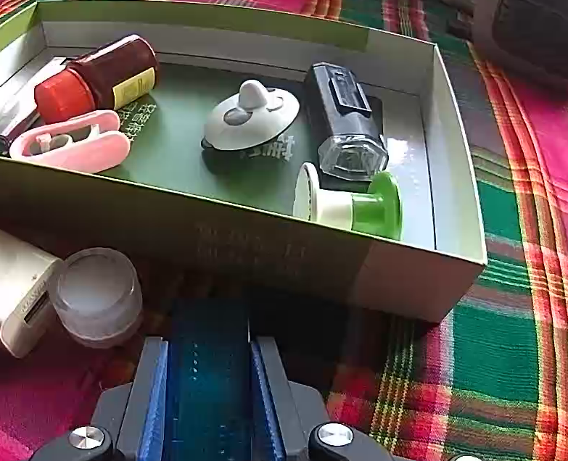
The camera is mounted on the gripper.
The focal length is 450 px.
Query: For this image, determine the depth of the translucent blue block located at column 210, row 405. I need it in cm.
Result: 11.0 cm
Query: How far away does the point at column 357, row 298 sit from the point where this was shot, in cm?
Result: 14.4 cm
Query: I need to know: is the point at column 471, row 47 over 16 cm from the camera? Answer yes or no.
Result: yes
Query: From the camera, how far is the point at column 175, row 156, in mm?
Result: 184 mm
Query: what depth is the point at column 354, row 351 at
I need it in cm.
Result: 13.8 cm
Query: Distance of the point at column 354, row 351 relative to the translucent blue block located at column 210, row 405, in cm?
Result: 5.0 cm
